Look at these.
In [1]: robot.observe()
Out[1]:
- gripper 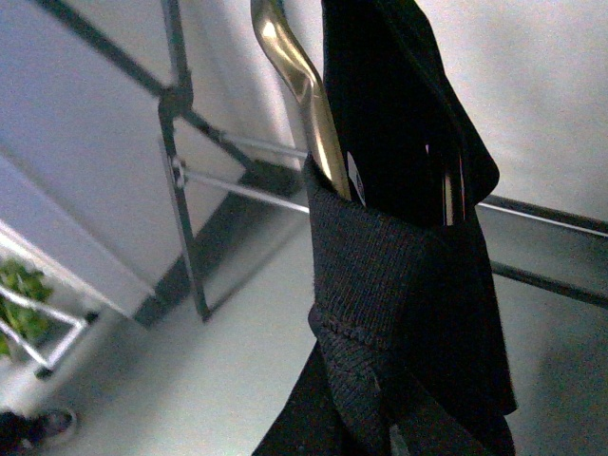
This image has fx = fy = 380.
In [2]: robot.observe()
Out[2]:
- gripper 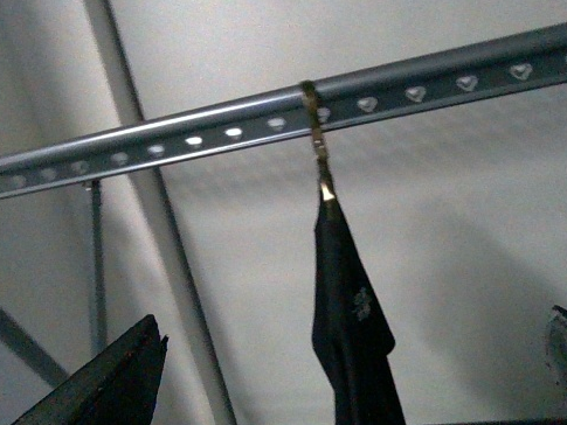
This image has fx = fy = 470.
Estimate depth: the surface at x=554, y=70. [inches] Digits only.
19.0
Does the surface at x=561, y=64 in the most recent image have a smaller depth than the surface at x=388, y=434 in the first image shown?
no
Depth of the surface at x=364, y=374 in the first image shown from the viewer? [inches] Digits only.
2.7
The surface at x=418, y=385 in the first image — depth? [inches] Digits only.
2.7
